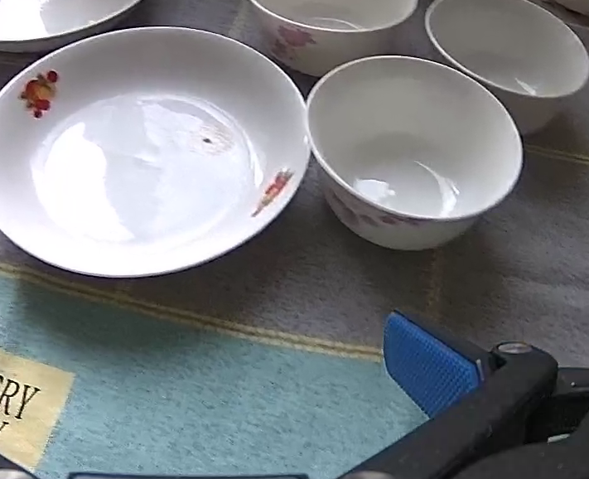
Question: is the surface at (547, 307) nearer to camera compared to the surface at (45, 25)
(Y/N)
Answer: Y

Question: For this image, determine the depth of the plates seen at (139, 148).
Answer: 0.337 m

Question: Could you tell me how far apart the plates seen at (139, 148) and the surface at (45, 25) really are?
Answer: 0.152 m

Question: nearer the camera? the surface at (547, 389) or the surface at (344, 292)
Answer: the surface at (547, 389)

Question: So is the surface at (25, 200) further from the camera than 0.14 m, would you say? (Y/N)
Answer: Y

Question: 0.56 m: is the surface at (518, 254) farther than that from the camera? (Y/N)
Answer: N

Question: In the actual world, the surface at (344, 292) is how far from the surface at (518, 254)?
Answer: 0.101 m

